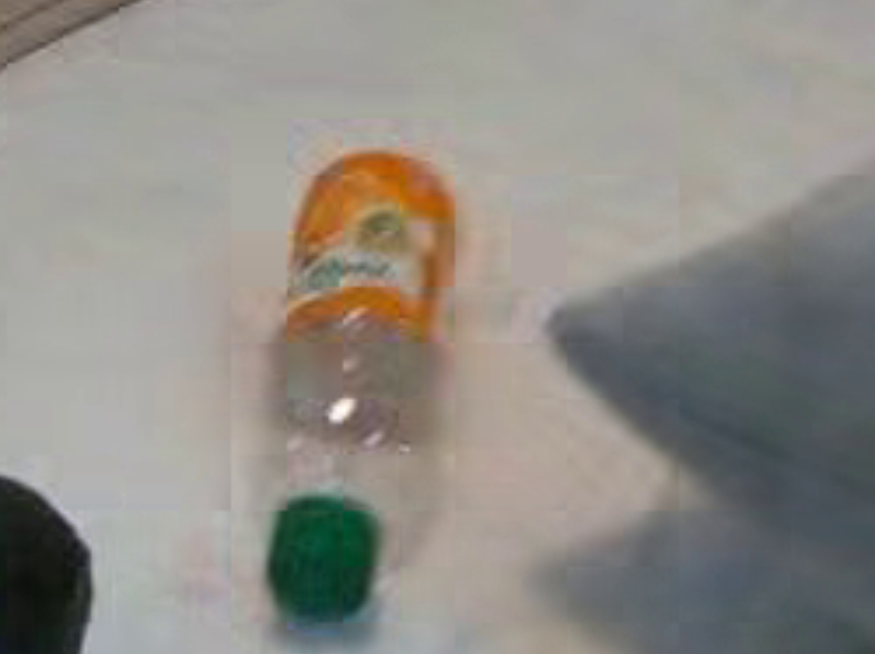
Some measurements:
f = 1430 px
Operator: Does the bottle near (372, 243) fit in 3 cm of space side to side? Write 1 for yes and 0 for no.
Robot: 0
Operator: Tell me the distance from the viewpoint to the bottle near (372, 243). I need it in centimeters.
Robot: 45.5
